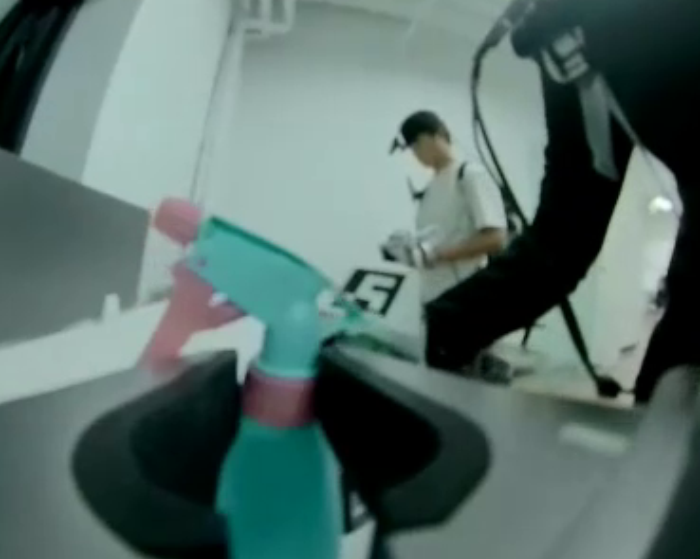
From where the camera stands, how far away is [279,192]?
195.0 cm

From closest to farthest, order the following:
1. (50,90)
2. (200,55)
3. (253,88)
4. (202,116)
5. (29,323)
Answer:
(29,323), (50,90), (200,55), (202,116), (253,88)

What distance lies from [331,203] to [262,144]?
683 millimetres

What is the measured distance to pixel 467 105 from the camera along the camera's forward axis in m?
2.324

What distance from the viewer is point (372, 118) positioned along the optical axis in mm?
2095

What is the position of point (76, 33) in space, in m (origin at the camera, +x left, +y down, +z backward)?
(0.761, -0.688, -0.379)

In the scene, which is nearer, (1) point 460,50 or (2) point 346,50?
(2) point 346,50

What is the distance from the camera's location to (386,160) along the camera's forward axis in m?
2.142

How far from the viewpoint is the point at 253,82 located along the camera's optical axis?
181.2 centimetres

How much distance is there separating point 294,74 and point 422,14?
1.166 metres

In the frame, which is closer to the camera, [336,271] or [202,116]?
[202,116]

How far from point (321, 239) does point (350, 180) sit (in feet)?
1.634

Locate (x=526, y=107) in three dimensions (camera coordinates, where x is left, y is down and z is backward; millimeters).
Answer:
(-1920, -1633, -2521)

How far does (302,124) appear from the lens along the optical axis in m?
1.950

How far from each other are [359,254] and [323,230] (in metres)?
0.322

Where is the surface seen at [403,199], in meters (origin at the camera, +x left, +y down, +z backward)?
(-0.424, -0.600, -2.198)

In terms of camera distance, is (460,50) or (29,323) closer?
(29,323)

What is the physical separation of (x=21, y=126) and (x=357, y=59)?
96.59 inches

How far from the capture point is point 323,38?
1941 mm

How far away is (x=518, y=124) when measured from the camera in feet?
8.167

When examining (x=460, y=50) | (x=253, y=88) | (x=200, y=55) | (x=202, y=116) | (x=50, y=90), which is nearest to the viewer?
(x=50, y=90)

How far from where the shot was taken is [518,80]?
2.500 m

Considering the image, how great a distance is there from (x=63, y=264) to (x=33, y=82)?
2.153ft
